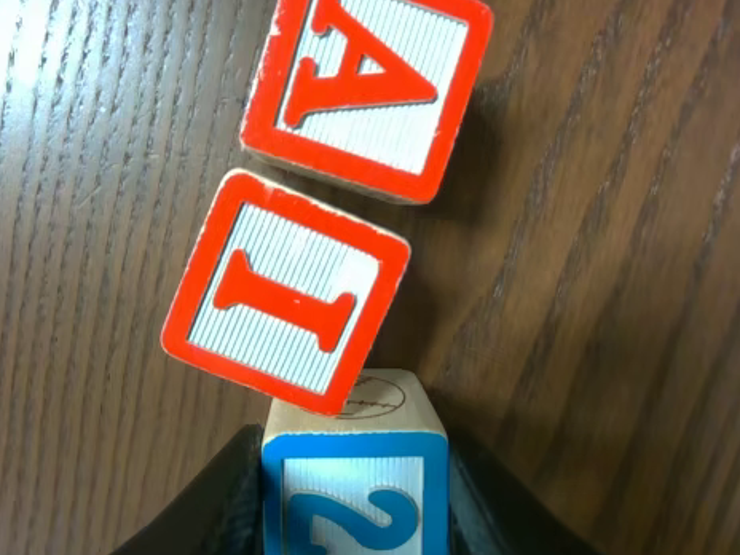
Query: How far away does the cube seen at 367,86 sit from the point where this was shot (mm)? Tell me briefly.
Result: Approximately 73 millimetres.
Query: Report the depth value at the surface at 2,394. Report lengths in mm. Tell me briefly.
Result: It's 104 millimetres away.
Query: How far is the surface at 488,85 from where the picture was taken (mm)? Tell me briefly.
Result: Approximately 104 millimetres.
Query: Along the viewing direction, how far away is the surface at 364,413 (mm)? Tell me briefly.
Result: It's about 85 millimetres away.
Query: Guess how far the surface at 0,535 is from the lens. Report lengths in mm. Tell me briefly.
Result: The depth is 108 millimetres.
Query: How far is the surface at 246,536 from the surface at 488,85 (mm)? Tell me briefly.
Result: I'd say 93 millimetres.
